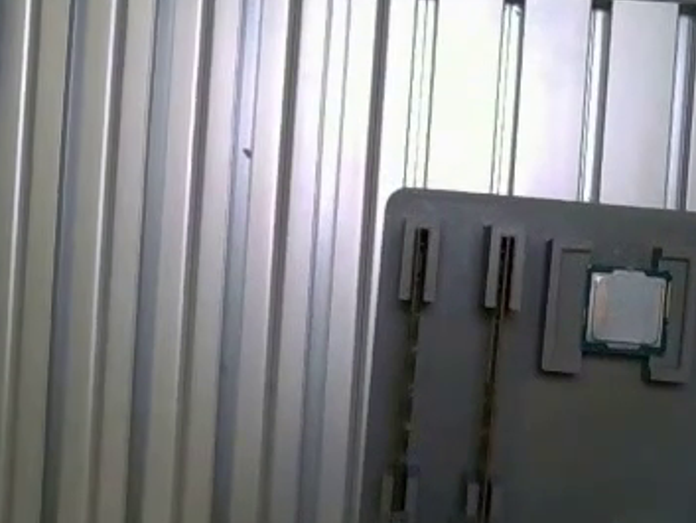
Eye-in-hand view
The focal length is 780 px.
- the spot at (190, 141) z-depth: 0.360 metres
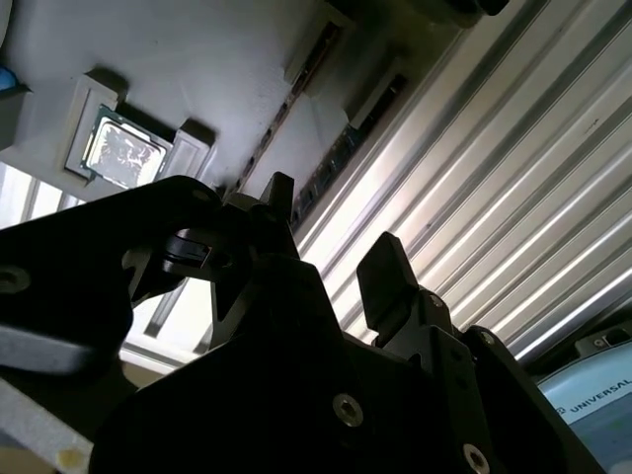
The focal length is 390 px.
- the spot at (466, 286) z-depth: 0.269 metres
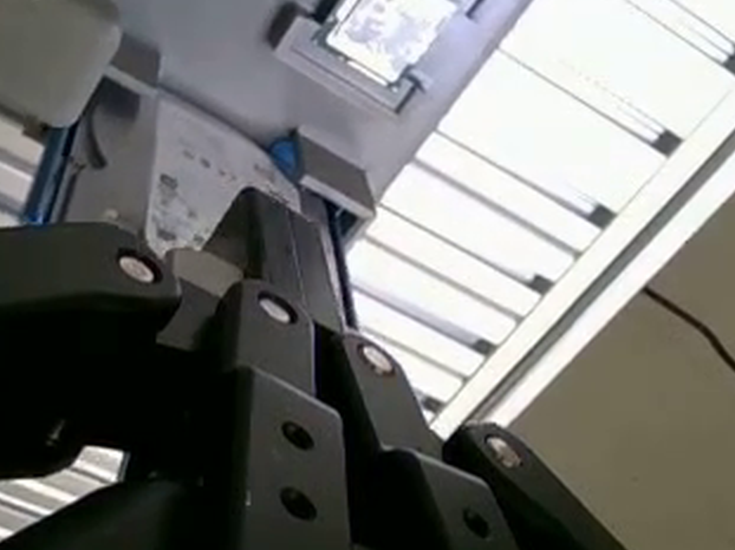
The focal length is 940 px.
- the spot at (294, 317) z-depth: 0.123 metres
